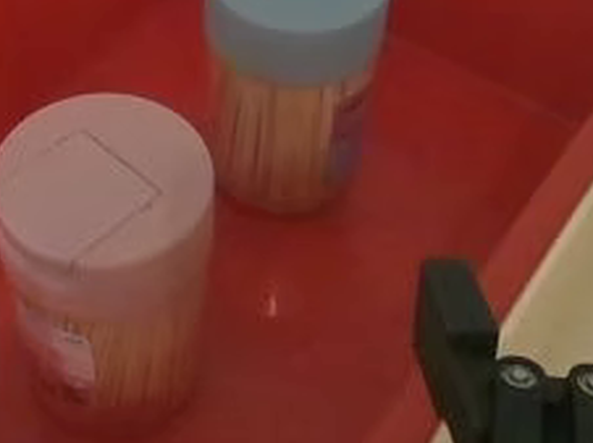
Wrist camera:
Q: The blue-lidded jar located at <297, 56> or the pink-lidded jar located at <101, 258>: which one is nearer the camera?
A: pink-lidded jar
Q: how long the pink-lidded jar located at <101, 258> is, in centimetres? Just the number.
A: 8.2
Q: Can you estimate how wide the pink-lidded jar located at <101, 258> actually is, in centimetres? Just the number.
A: 4.6
